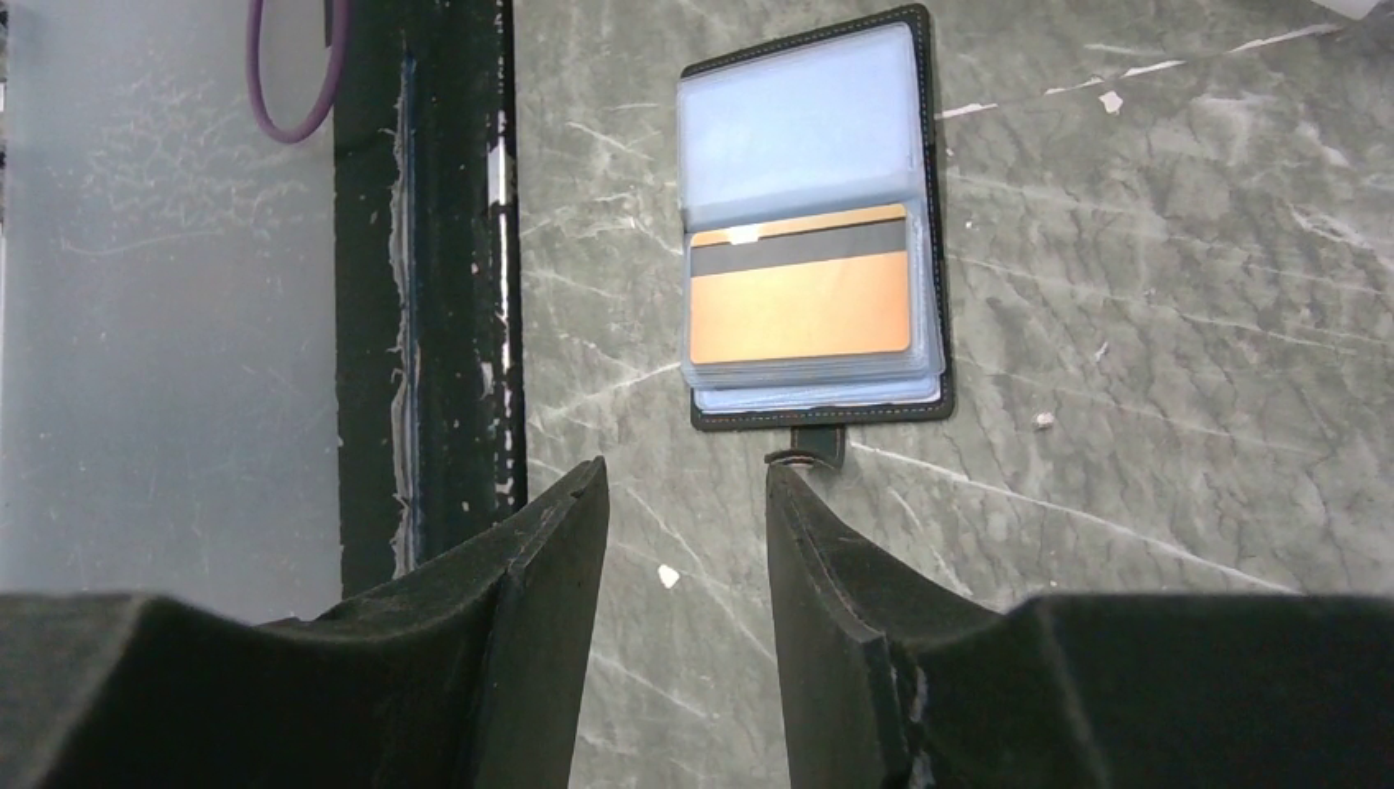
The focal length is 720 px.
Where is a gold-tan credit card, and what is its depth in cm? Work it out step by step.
Position in the image: (801, 280)
Edges: (690, 292), (908, 277)
Span in the image = √((908 − 690)² + (292 − 277)²) = 219 px
Physical span ≈ 8.5 cm
Distance from the camera = focal length × physical span / span in the image = 720 × 8.5 / 219 = 27.9 cm
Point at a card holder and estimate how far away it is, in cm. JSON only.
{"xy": [888, 173], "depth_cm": 25.9}
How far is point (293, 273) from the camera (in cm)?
40.9
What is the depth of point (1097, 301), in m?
0.242
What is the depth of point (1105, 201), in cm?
24.3
